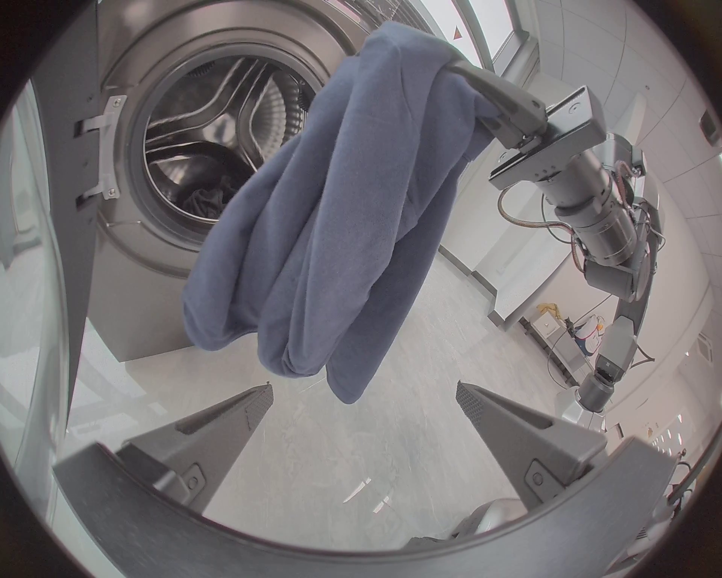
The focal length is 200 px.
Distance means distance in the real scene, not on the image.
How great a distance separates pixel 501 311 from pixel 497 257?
40.03 inches

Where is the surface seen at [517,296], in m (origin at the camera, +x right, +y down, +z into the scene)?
(1.372, 0.069, 1.428)

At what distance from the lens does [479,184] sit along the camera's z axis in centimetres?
194.6

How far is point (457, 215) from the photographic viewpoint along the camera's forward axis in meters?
2.19

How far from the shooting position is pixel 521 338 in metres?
1.68

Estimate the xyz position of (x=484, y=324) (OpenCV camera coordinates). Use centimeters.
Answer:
(102.5, 29.6, 144.0)

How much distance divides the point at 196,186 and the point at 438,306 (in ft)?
4.39

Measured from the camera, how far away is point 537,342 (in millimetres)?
1929

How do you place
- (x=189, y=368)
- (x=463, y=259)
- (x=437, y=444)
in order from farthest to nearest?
1. (x=463, y=259)
2. (x=437, y=444)
3. (x=189, y=368)

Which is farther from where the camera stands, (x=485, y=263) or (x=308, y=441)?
(x=485, y=263)

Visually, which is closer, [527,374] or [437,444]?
[437,444]

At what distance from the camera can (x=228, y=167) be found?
406 millimetres

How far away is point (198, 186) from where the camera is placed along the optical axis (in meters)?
0.37

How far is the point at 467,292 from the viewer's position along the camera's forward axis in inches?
71.30

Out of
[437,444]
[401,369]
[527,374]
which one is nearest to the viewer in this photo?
[437,444]

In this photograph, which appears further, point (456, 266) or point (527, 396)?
point (456, 266)

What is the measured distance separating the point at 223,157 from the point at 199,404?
60.8 centimetres

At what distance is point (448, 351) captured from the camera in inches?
36.52

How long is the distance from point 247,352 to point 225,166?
0.51m

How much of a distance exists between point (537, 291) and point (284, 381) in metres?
1.94

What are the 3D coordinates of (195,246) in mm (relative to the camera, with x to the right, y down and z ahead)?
(-275, -70, 262)

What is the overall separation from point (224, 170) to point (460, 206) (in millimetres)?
2459

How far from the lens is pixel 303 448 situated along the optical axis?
0.37m
